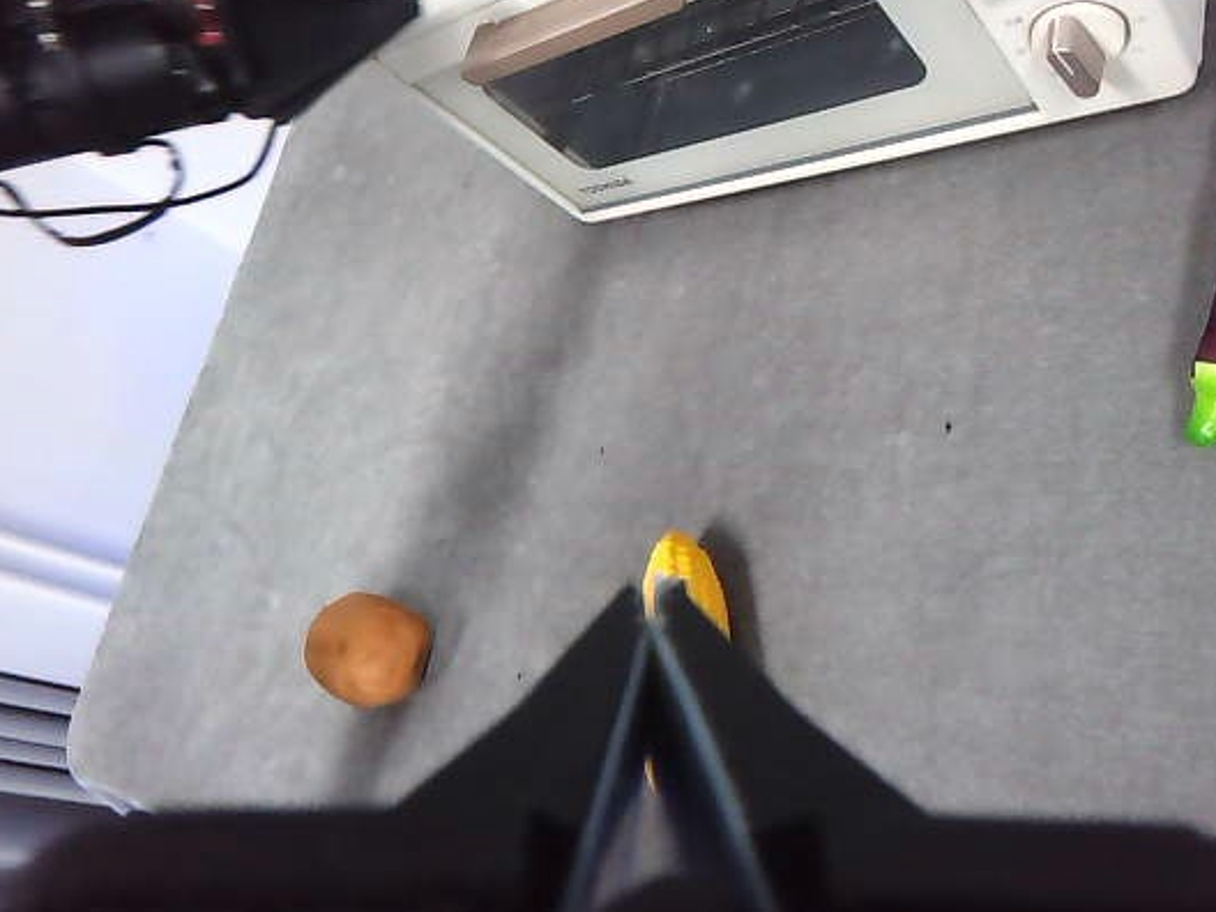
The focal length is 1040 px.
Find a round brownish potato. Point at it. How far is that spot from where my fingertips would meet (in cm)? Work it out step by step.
Where the fingertips would meet: pixel (660, 606), depth ≈ 13.4 cm
Round brownish potato: pixel (369, 646), depth ≈ 59.8 cm
Ahead = object depth − fingertip depth = 59.8 − 13.4 = 46.4 cm
Right of the fingertips ≈ -16.7 cm
Down from the fingertips ≈ 11.2 cm
Distance = √(ahead² + right² + down²) = √(46.4² + (-16.7)² + 11.2²) = 50.6 cm
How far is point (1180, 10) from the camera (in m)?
0.408
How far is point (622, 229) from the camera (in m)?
0.679
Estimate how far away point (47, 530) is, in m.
1.440
